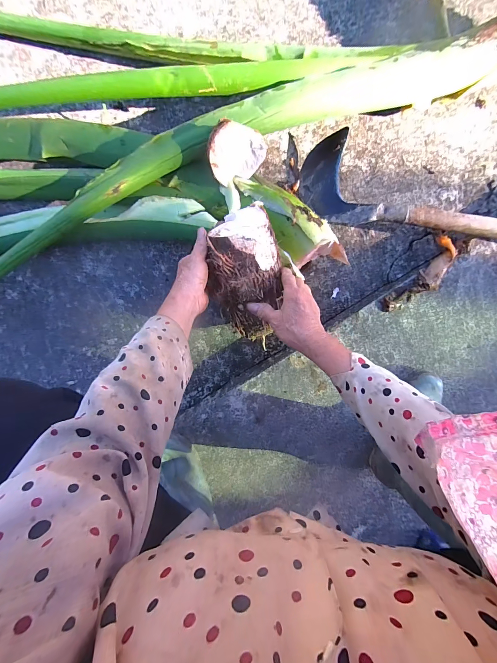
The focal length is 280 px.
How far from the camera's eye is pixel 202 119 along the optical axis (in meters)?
0.428

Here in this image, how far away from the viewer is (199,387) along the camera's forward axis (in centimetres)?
57.5

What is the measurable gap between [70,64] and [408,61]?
566 millimetres

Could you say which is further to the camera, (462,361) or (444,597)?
(462,361)

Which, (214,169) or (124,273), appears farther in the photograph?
(124,273)

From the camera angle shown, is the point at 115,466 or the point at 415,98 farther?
the point at 415,98

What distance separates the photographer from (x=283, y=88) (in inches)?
16.76

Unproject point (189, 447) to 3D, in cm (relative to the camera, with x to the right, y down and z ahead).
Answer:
(-10.7, 21.3, 52.1)

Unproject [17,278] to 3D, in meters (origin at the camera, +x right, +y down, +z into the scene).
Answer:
(-0.446, -0.102, 0.549)

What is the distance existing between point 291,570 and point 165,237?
0.522 m

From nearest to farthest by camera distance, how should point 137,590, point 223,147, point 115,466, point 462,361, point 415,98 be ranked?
point 137,590 → point 115,466 → point 223,147 → point 415,98 → point 462,361

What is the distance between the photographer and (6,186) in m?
0.493

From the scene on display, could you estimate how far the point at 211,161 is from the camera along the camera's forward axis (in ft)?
1.415

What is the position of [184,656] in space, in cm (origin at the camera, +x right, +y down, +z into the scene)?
(-2.7, 13.5, 11.8)

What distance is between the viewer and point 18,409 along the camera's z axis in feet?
0.896

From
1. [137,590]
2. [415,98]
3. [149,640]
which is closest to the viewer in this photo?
[149,640]

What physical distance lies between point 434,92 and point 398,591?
2.164 ft

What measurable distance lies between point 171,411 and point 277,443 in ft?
1.065

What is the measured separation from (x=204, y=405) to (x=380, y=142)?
0.587 metres

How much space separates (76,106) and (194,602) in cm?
71.2

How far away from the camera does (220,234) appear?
38.4cm

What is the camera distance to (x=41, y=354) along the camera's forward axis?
0.564 meters

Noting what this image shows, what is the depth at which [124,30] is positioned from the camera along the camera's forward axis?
49.3cm
